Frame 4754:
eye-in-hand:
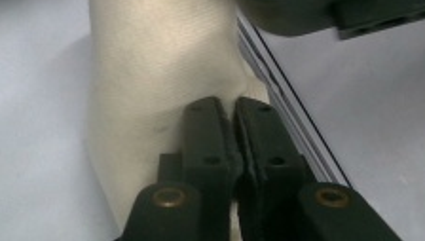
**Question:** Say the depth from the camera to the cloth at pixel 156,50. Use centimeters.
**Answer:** roughly 8.0cm

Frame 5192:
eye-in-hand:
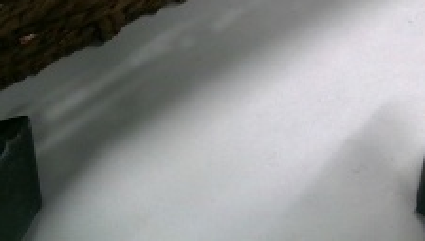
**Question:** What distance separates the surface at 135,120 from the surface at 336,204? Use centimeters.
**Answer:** roughly 5.3cm

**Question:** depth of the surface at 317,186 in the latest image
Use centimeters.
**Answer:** roughly 10.1cm

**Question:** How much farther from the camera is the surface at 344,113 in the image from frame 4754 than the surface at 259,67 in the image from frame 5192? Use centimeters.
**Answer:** 4.3cm

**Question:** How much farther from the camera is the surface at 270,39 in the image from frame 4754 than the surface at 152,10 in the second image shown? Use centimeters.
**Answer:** 3.5cm

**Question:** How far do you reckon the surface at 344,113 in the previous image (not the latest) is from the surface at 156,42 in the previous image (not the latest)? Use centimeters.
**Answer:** roughly 9.9cm

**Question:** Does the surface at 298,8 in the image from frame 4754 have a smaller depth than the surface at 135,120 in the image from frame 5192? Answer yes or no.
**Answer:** yes

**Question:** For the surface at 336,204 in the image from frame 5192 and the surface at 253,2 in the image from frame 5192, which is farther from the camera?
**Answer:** the surface at 253,2 in the image from frame 5192

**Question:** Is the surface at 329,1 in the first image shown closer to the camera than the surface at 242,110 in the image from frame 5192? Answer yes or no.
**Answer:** yes

